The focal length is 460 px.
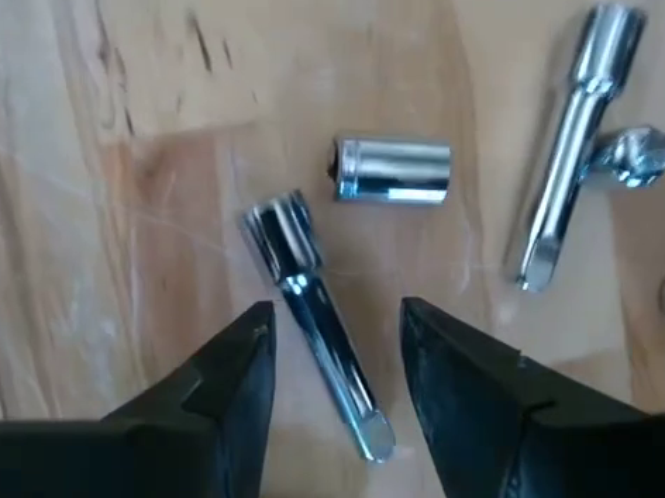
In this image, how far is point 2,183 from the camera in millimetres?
99

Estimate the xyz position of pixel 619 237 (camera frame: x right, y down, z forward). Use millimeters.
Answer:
(80, -3, 136)

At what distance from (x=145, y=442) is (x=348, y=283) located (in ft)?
0.282

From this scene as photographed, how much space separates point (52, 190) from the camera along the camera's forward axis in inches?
3.99

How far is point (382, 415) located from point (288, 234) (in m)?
0.053

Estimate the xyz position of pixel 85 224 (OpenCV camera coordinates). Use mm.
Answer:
(-59, -6, 104)

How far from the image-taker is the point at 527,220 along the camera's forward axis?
126mm

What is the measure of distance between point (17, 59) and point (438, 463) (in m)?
0.125

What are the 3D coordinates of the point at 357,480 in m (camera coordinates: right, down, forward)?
(0.006, 0.062, 0.123)

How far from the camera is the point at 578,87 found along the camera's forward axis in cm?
11.9

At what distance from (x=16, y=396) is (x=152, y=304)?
0.039 meters

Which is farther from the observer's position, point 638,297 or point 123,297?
point 638,297

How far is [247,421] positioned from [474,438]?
36 millimetres

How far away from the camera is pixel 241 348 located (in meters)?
0.077

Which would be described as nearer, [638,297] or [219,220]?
[219,220]

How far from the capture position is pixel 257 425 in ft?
0.266

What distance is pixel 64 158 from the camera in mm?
102

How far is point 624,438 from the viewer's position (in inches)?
1.79

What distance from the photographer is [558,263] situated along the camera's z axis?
0.434 ft

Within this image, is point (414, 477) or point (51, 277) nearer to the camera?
point (51, 277)
